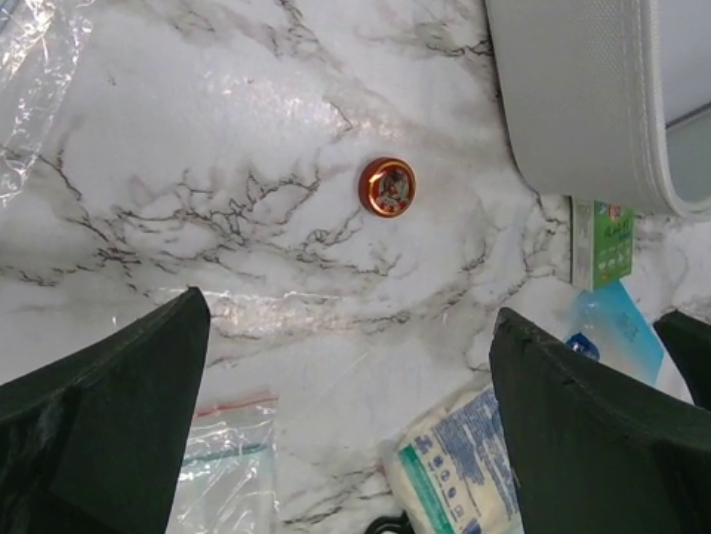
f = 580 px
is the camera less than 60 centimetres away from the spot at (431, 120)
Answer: yes
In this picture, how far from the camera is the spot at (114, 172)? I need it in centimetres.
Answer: 20.0 centimetres
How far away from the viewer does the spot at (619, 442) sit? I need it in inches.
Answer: 2.8 inches
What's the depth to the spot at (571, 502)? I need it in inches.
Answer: 3.5 inches
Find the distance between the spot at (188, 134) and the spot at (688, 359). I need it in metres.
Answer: 0.225 metres
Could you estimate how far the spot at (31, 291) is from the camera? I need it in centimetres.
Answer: 19.7 centimetres
